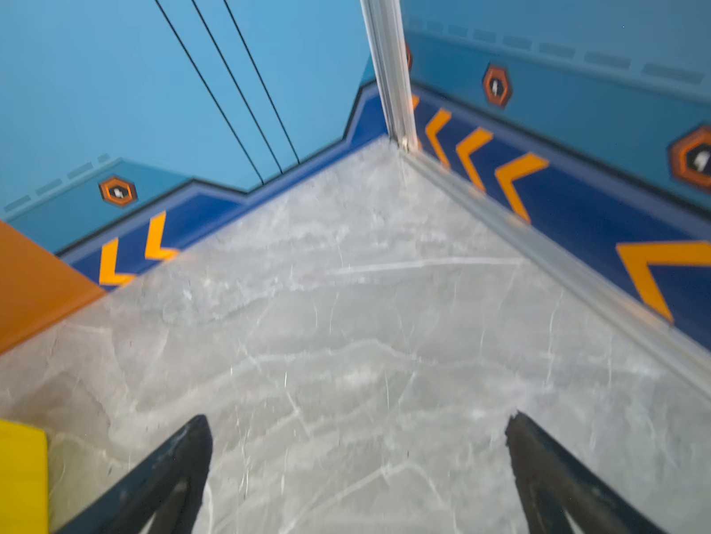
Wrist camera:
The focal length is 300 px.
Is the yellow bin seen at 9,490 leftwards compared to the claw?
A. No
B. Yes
B
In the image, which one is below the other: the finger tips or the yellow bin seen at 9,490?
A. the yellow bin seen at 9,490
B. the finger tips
A
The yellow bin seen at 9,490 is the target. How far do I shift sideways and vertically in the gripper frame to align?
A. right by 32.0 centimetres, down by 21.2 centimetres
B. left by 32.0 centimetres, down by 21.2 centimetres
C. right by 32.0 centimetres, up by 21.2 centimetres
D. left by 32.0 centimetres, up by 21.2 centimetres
B
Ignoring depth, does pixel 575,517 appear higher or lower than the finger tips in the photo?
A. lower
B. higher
A
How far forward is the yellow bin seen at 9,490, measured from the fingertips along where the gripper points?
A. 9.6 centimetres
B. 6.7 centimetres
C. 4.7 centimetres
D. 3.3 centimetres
A
